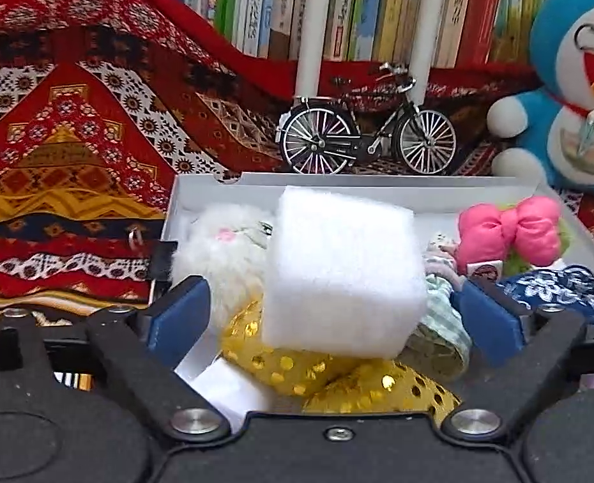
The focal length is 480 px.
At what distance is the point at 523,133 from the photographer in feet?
1.39

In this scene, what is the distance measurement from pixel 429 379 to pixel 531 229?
107 mm

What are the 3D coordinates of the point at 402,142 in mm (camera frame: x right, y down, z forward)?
(98, -92, 433)

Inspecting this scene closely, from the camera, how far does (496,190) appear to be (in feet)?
1.21

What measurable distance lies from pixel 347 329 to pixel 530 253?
136 millimetres

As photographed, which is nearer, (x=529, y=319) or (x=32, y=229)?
(x=529, y=319)

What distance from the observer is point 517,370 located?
7.5 cm

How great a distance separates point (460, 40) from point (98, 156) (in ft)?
1.21

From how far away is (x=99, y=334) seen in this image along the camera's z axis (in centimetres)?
9.2

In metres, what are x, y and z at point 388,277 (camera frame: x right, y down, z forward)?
(0.034, 0.014, 0.179)

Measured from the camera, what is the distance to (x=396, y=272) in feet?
0.59

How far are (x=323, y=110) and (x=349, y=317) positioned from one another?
274mm

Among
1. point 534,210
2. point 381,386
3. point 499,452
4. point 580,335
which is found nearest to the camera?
point 499,452

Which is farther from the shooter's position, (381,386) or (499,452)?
(381,386)

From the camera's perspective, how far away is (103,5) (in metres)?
0.30

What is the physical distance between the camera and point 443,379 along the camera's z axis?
225mm

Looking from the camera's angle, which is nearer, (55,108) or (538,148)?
(55,108)

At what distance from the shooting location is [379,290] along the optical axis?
0.574 ft

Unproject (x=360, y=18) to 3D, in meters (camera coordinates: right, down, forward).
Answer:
(0.061, -0.219, 0.431)

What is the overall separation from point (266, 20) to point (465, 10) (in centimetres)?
20.9

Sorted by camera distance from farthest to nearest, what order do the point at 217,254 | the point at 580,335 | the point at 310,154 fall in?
the point at 310,154, the point at 217,254, the point at 580,335

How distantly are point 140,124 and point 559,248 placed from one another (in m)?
0.34

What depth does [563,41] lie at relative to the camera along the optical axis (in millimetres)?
342
